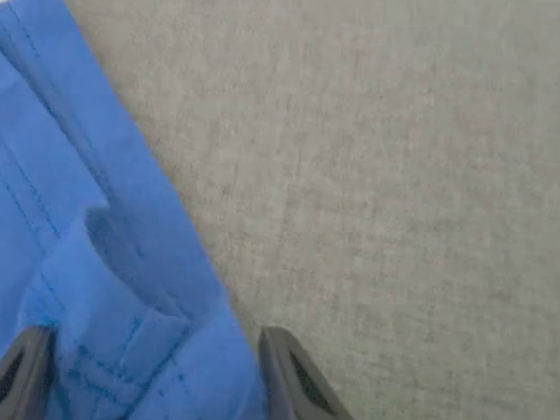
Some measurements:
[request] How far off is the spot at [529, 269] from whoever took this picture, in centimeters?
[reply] 16.9 centimeters.
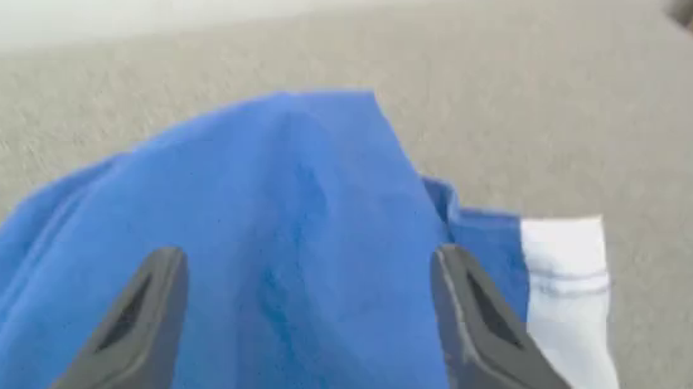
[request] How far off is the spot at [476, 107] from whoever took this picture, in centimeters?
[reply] 41.1 centimeters.
